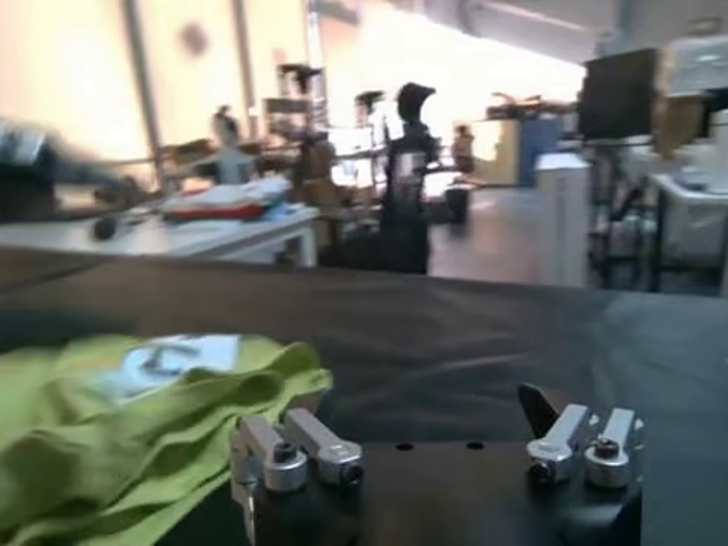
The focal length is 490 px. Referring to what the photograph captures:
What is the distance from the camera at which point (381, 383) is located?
1.322 feet

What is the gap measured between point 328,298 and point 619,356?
321 millimetres

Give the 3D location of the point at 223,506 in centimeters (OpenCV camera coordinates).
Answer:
(-7.7, 12.8, 27.1)

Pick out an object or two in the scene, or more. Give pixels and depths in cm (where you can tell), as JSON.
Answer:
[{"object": "rumpled shirt", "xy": [92, 423]}, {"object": "white graphic", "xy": [166, 359], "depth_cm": 41.0}]

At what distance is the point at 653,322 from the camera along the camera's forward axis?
0.55 meters

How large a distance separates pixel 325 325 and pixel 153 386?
0.606 feet

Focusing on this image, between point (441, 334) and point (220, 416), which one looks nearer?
point (220, 416)

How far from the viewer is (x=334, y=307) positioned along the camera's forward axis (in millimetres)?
555

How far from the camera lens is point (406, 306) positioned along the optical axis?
56.9 cm

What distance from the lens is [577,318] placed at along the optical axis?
559 mm

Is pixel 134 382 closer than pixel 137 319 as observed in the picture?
Yes

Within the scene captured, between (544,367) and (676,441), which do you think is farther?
(544,367)

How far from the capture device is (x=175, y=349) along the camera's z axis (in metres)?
0.43

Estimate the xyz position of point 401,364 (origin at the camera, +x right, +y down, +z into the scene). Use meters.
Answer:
(0.034, 0.081, 0.435)

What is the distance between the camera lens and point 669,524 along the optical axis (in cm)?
26.5

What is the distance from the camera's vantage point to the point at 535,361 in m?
0.45

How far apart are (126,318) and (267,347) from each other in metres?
0.17

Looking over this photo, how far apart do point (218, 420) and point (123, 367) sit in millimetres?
112
